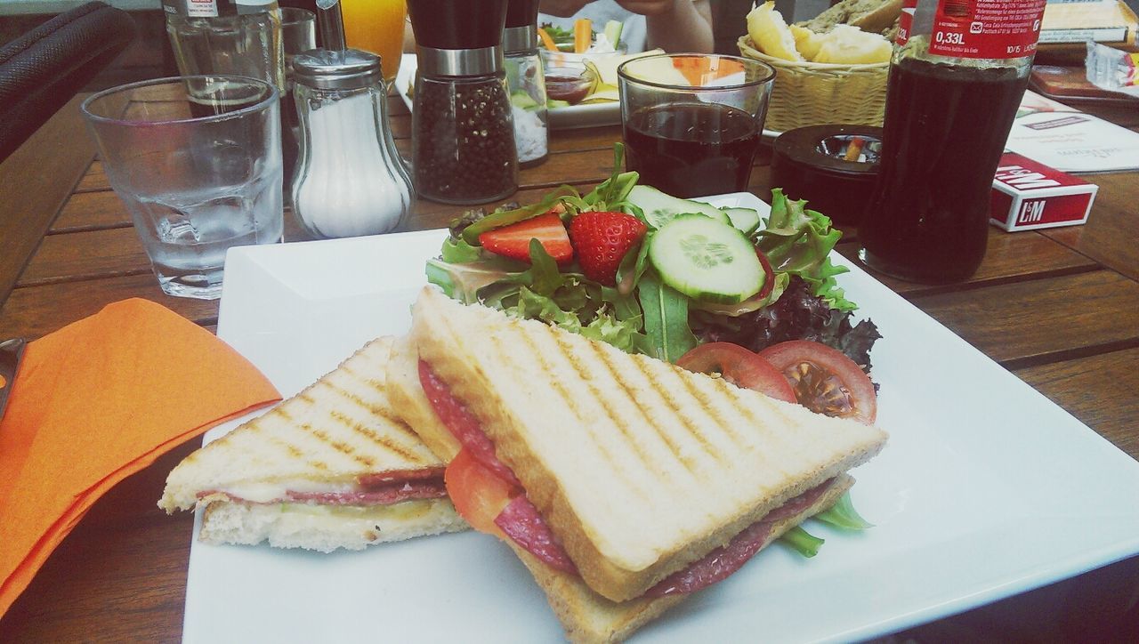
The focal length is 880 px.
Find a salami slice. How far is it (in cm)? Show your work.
Position in the image: (733, 550)
Edge pixels: (645, 595), (832, 481)
Span in the image = √((832 - 645)² + (595 - 481)²) = 219 px
Actual span ≈ 7.1 cm
Distance from the camera = focal length · actual span / span in the image = 880 · 7.1 / 219 = 28.5 cm
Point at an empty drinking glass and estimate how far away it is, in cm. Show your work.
Position in the image: (194, 170)
Edge pixels: (166, 78), (219, 294)
Span in the image = √((219 - 166)² + (294 - 78)²) = 222 px
Actual span ≈ 10.7 cm
Distance from the camera = focal length · actual span / span in the image = 880 · 10.7 / 222 = 42.4 cm
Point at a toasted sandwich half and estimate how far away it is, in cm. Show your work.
Position in the image: (318, 469)
Edge pixels: (163, 494), (432, 453)
Span in the image = √((432 - 163)² + (494 - 453)²) = 272 px
Actual span ≈ 9.3 cm
Distance from the camera = focal length · actual span / span in the image = 880 · 9.3 / 272 = 30.1 cm
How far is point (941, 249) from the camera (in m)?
0.44
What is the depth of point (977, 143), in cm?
41.1
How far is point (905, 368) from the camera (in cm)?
36.8
